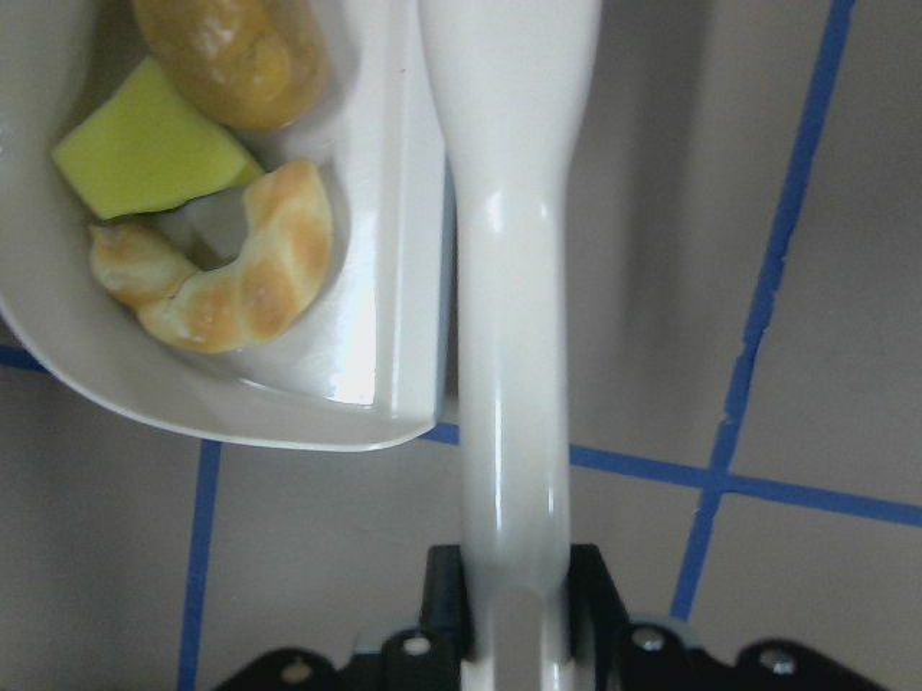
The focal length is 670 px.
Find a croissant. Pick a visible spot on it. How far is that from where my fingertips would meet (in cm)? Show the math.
Where the fingertips would meet: pixel (514, 591), depth ~ 16.0 cm
Croissant: pixel (235, 305), depth ~ 26.2 cm
Forward = object depth - fingertip depth = 26.2 - 16.0 = 10.2 cm
Right of the fingertips ~ -10.3 cm
Down from the fingertips ~ -7.4 cm
Distance = sqrt(forward**2 + right**2 + down**2) = sqrt(10.2**2 + (-10.3)**2 + (-7.4)**2) = 16.3 cm
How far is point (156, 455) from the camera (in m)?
0.328
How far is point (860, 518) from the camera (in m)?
0.311
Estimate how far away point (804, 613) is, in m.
0.321
